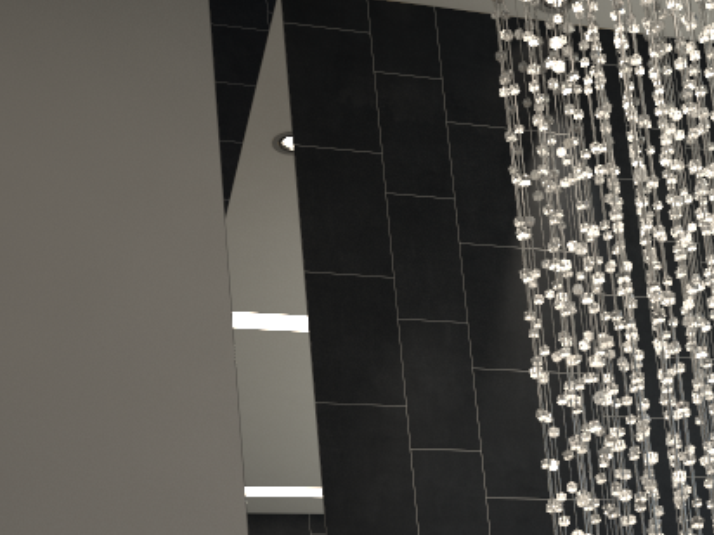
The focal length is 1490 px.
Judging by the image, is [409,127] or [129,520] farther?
[409,127]

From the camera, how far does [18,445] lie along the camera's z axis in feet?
18.6

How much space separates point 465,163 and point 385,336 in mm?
909

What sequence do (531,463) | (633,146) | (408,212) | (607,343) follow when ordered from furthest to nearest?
1. (408,212)
2. (531,463)
3. (633,146)
4. (607,343)

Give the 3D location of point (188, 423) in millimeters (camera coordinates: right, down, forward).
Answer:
(-643, 578, 5867)

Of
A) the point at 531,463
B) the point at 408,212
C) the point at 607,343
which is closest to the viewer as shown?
the point at 607,343

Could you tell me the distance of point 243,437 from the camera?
5.89m

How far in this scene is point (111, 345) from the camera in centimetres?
596

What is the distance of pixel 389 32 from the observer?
22.8 ft

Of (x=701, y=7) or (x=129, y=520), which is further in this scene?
(x=701, y=7)

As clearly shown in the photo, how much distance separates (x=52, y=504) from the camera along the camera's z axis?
18.4 ft

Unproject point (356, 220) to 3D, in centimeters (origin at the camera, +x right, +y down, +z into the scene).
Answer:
(0, -17, 646)

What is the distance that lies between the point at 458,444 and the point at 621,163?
62.8 inches

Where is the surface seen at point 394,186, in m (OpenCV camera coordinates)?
(0.16, -0.32, 6.58)

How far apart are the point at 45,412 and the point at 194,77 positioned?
5.21 ft

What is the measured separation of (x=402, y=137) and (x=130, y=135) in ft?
3.63

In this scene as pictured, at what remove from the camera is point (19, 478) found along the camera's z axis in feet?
18.4

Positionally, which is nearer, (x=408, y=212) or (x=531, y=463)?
(x=531, y=463)

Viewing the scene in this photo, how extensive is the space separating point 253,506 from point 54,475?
0.72 meters

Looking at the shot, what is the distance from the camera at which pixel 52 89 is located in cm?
643

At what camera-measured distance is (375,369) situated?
6.16 metres

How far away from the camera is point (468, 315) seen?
637cm

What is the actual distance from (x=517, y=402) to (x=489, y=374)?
0.16m
